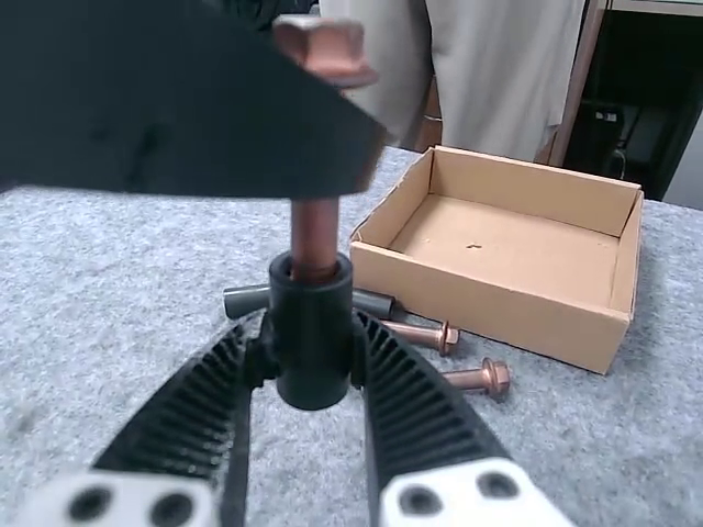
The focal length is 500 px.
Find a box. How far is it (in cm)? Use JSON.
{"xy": [516, 251], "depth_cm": 35.1}
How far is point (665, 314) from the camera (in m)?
0.30
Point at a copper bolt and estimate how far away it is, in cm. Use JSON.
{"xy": [491, 378], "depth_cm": 24.7}
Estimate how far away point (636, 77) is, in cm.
138.5
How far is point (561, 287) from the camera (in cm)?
31.9
